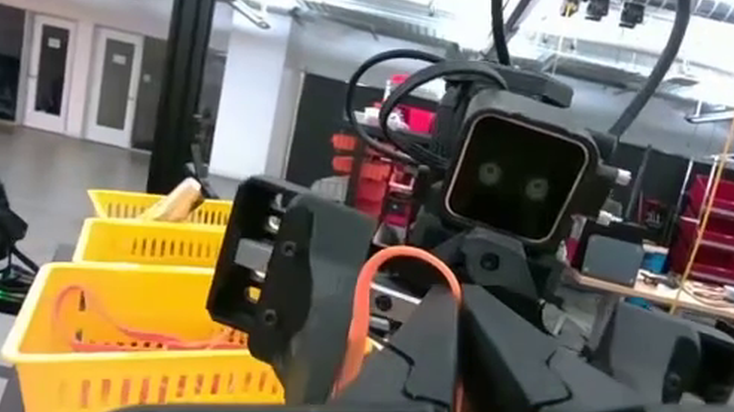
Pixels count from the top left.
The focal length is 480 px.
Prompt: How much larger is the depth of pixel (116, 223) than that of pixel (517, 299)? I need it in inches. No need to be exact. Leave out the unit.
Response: 8

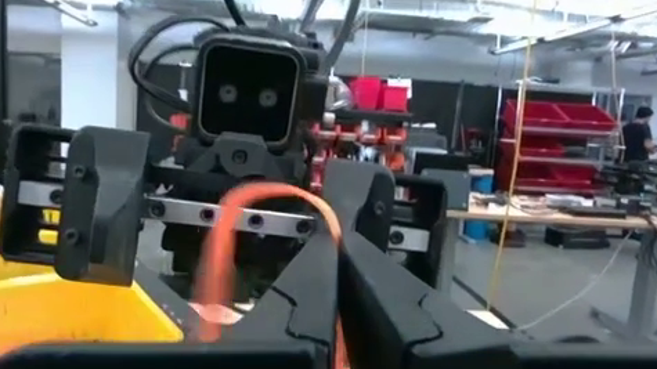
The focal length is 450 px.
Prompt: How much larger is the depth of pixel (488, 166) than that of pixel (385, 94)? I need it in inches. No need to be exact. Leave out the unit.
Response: 97

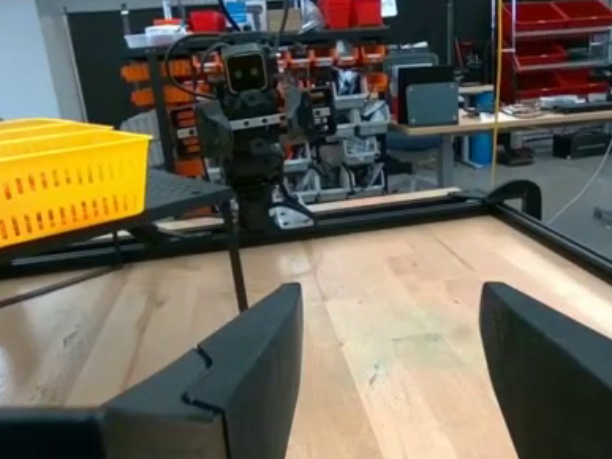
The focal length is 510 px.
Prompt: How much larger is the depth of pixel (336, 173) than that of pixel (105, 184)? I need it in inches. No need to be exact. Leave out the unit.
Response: 82

